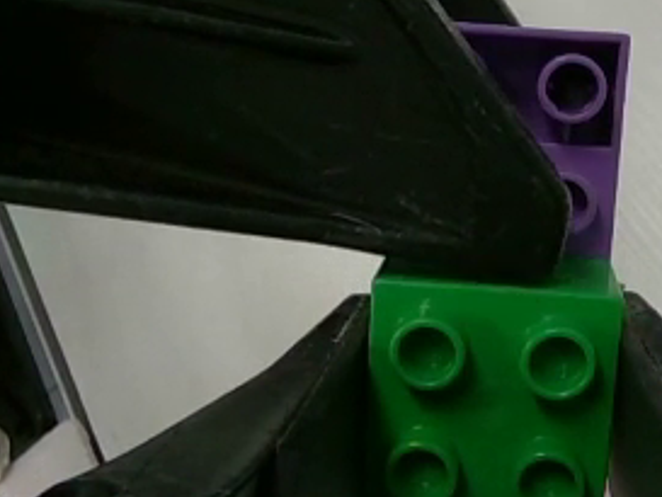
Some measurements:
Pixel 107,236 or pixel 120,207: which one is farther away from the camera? Pixel 107,236
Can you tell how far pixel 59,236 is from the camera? Approximately 519 millimetres
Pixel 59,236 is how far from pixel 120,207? Approximately 413 millimetres
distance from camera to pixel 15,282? Approximately 526 millimetres
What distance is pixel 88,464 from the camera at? Approximately 474 millimetres
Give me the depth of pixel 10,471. Approximately 500 millimetres
